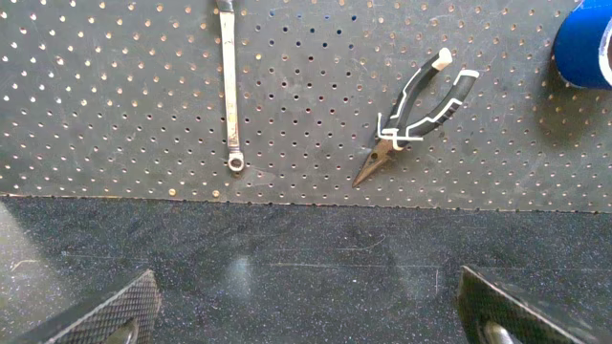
**Determine whether the pegboard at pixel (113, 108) is within 6 inches of the end-effector fingertips. Answer yes or no.**
No

**how much sideways and how much vertical for the gripper to target the tape roll
Tell me briefly.**
Slide 9.5 inches right and 2.0 inches up.

**How far left or right should I steer the arm to line up with the pliers? Tell me briefly.**
It's 3.1 inches right.

**What distance along the pointing axis separates the jaws from the tape roll? Tell me briefly.**
Estimated 9.8 inches.

**Work out how far the pliers is from the camera's viewpoint. Tell me briefly.**
It's roughly 12.4 inches from the lens.

**Which way must you shift to be aligned with the wrench: left or right? Tell me briefly.**
Left for the wrench.

**What is the remaining forward travel for the fingers to reach the wrench? Tell me briefly.**
9.7 inches from the fingertips.

